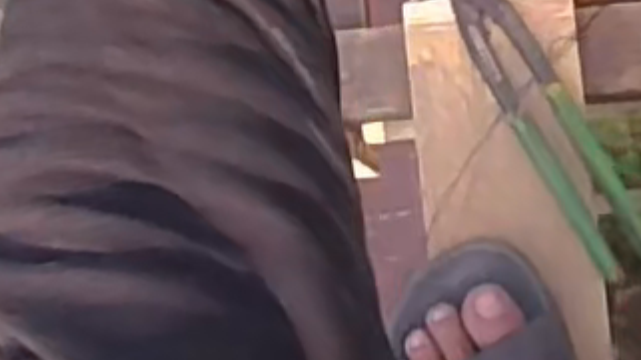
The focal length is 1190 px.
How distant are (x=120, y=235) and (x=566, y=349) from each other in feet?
1.514

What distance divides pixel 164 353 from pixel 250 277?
0.097ft

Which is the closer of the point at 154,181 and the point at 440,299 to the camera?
the point at 154,181

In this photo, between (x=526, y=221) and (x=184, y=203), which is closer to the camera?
(x=184, y=203)

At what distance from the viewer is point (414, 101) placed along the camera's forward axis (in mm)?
723

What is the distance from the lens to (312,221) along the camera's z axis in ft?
0.926

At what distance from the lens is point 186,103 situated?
278mm

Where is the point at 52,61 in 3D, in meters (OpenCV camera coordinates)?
(-0.061, -0.027, 0.274)

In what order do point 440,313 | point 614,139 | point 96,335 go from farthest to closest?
point 614,139, point 440,313, point 96,335

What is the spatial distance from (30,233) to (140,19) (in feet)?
0.183

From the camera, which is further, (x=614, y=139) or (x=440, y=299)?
(x=614, y=139)

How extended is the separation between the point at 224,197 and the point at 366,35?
457mm

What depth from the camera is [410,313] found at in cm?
69.4

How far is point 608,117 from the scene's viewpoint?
8.869ft

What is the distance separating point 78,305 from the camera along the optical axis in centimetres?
26.0

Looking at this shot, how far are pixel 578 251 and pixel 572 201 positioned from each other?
0.029 meters

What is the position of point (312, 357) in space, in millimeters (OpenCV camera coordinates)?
(-2, 41, 274)

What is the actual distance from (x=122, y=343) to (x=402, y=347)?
44.7cm

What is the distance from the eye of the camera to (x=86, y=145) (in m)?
0.272

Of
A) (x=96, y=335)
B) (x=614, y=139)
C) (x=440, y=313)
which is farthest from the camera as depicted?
(x=614, y=139)

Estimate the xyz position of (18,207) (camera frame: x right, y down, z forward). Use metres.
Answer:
(-0.069, 0.006, 0.272)

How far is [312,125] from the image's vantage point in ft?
0.990

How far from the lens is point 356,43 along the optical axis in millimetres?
722
